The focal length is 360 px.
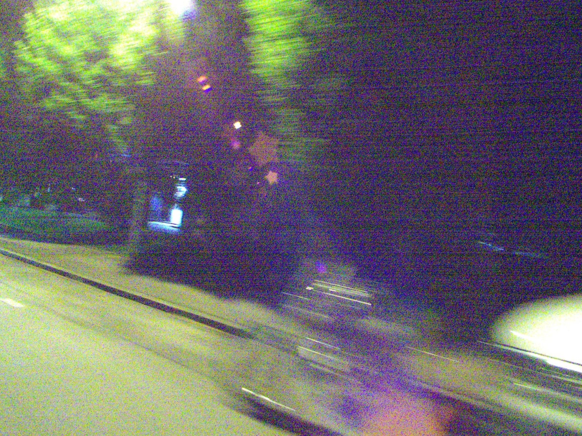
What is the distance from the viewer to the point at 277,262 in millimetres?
10576

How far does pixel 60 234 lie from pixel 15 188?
4.68 metres

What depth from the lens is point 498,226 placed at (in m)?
6.40

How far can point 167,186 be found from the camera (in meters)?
9.45

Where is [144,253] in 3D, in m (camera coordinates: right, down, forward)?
(-4.24, 0.98, 10.23)

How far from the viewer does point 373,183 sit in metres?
6.69

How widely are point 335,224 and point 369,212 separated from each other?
92cm

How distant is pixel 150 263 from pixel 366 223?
5695mm

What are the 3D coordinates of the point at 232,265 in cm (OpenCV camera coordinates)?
(-159, 124, 971)

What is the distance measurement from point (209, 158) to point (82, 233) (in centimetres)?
737

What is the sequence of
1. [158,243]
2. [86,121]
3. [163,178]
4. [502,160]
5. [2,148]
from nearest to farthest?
[502,160] → [163,178] → [86,121] → [158,243] → [2,148]

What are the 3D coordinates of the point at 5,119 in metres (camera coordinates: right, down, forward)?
(-10.78, -3.59, 13.33)

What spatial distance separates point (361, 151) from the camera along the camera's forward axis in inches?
258

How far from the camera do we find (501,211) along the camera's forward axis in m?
6.75

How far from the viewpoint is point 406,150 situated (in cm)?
635

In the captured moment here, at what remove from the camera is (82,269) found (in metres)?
7.33

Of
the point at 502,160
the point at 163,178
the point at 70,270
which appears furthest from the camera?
the point at 163,178

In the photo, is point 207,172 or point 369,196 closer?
point 369,196

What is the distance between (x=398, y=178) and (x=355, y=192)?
883mm

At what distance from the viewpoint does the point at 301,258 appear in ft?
39.7

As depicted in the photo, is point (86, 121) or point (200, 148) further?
point (86, 121)

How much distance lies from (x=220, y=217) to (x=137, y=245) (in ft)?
8.64

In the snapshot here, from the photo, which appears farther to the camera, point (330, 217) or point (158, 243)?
point (158, 243)
